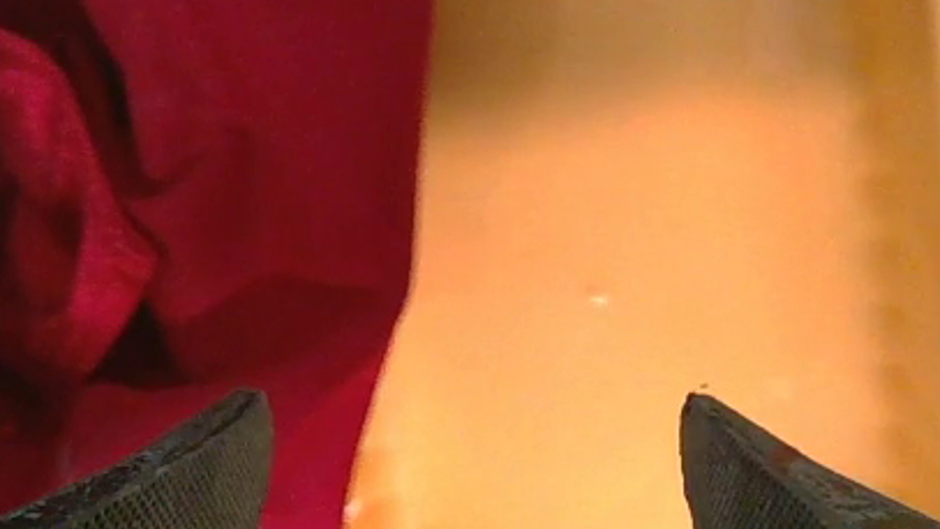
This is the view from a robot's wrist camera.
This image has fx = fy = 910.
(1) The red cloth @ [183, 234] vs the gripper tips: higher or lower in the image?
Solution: Higher.
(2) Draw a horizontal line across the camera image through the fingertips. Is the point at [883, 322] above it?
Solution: Yes.
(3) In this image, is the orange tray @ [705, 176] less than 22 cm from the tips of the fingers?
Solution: Yes.
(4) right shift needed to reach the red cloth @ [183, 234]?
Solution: No.
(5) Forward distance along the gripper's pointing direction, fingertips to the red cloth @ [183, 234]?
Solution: About 5.3 cm.
